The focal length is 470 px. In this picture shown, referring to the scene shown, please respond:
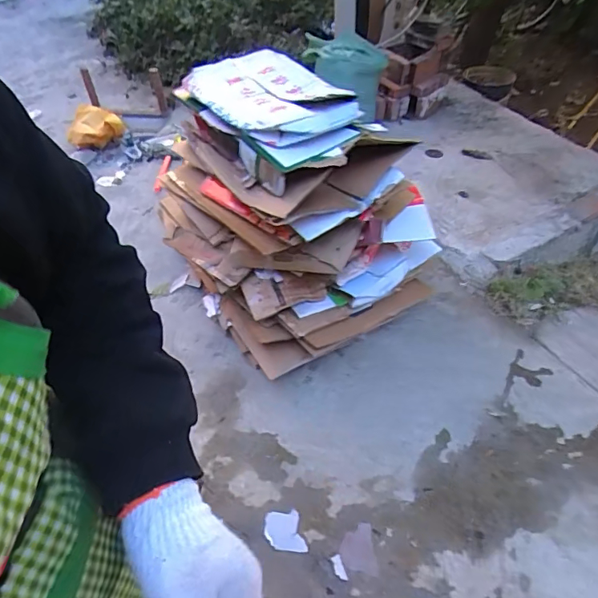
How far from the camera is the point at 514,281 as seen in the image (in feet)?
5.500

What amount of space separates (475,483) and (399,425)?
0.251 m

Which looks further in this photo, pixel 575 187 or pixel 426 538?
pixel 575 187

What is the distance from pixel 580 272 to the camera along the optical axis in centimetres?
186.7

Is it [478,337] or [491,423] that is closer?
[491,423]

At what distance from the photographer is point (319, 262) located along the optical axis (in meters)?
1.293

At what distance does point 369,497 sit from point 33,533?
1070 mm

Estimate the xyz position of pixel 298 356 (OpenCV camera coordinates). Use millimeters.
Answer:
(-1, 171, 1414)

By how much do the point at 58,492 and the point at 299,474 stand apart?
3.437 ft

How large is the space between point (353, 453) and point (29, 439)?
118.0 cm

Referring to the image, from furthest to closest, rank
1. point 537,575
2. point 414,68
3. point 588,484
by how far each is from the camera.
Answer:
point 414,68 > point 588,484 > point 537,575

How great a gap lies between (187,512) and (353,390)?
1.198 metres

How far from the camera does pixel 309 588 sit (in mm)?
1102

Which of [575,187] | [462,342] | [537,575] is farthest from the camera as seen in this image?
[575,187]

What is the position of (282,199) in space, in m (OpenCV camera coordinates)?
(-0.040, -0.246, 1.166)

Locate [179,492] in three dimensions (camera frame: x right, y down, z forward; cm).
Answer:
(-7.8, 12.6, 30.9)

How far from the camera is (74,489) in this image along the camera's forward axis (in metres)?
0.328

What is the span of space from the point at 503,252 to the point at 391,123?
3.655 feet

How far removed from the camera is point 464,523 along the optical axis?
1179 millimetres

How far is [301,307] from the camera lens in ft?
4.667

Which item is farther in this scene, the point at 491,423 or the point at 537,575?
the point at 491,423

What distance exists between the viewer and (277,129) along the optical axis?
3.697 ft

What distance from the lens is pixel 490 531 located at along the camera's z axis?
1.162 m
